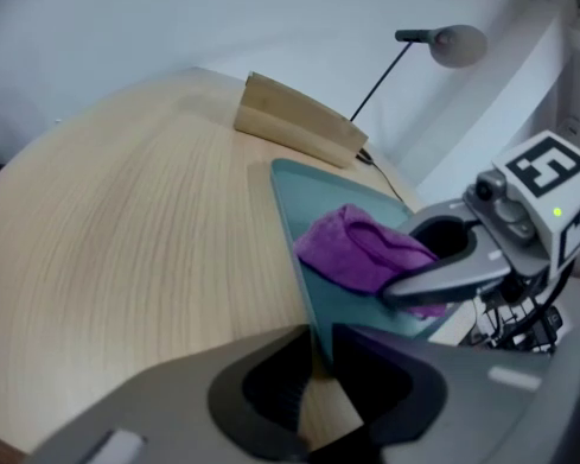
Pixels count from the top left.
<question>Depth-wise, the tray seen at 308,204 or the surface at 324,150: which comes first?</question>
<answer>The tray seen at 308,204 is nearer.</answer>
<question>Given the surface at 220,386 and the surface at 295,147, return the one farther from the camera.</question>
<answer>It's the surface at 295,147.</answer>
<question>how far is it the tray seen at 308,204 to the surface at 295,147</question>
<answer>approx 5.8 inches</answer>
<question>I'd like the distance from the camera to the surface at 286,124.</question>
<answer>10.2 inches from the camera.</answer>
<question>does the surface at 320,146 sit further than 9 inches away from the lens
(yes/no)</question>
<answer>Yes.</answer>
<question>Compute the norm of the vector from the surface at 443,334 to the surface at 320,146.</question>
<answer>Looks like 13.2 inches.</answer>
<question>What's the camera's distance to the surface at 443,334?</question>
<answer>5.9 inches.</answer>
